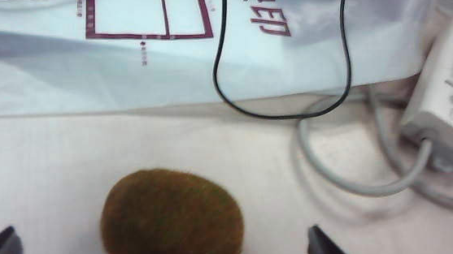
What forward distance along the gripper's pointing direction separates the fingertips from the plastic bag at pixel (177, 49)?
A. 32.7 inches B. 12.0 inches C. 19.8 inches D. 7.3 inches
D.
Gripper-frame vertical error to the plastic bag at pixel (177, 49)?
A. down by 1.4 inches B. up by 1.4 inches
A.
